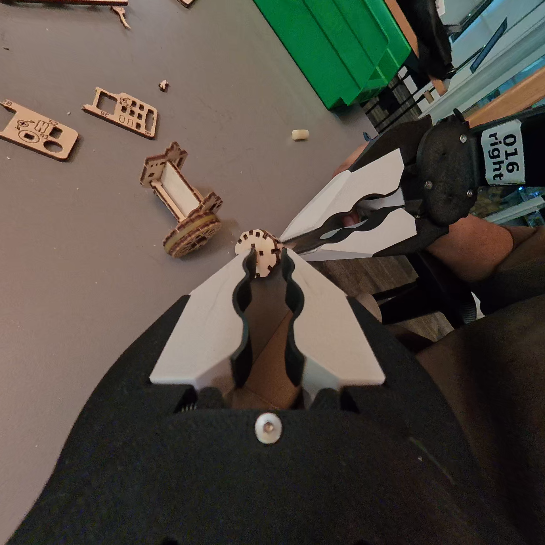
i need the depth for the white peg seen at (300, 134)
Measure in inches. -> 10.5 inches
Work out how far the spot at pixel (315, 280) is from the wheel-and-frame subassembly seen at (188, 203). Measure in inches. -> 3.2 inches
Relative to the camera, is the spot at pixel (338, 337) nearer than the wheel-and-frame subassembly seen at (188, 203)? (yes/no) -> yes
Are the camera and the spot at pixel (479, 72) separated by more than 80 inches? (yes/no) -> yes
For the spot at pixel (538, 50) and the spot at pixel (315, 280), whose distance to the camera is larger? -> the spot at pixel (538, 50)
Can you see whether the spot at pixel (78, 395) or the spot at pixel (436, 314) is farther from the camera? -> the spot at pixel (436, 314)
